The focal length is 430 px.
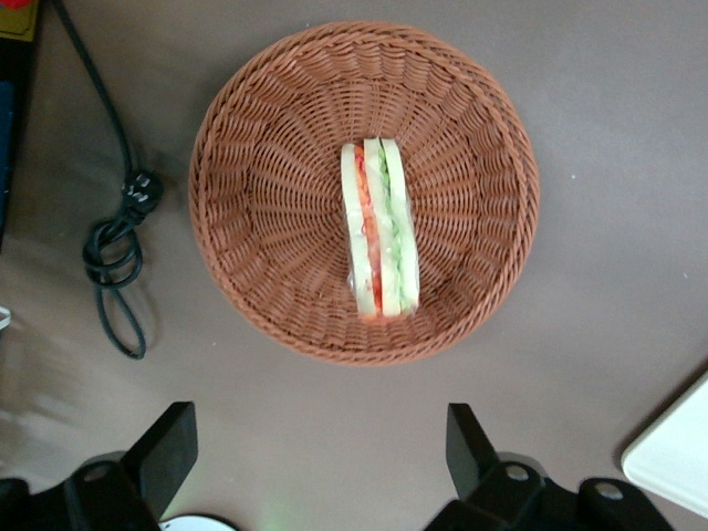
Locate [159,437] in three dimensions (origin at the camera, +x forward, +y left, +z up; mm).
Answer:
(122, 56, -47)

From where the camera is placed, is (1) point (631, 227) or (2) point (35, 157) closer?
(1) point (631, 227)

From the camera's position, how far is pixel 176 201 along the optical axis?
428 mm

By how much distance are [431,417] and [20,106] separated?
524mm

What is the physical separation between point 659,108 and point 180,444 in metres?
0.42

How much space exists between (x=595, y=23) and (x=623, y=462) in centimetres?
45.5

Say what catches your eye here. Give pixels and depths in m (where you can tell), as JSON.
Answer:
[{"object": "tray", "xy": [674, 453], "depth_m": 0.477}, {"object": "basket", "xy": [238, 165], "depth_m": 0.389}, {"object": "cable", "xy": [116, 253]}, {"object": "sandwich", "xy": [379, 228], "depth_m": 0.326}]

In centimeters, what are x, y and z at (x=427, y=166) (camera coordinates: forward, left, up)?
(37.5, -6.2, 9.2)

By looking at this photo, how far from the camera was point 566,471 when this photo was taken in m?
0.51

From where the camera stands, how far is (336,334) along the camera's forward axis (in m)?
0.43

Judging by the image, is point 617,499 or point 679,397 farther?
point 679,397

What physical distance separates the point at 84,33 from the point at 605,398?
2.058 ft

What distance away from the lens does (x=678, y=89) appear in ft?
1.14

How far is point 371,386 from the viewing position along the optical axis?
0.49 meters

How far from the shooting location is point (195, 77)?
0.38 metres

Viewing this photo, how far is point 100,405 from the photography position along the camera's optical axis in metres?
0.54

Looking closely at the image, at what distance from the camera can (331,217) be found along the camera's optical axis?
404mm

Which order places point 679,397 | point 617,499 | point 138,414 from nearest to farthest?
point 617,499 → point 679,397 → point 138,414
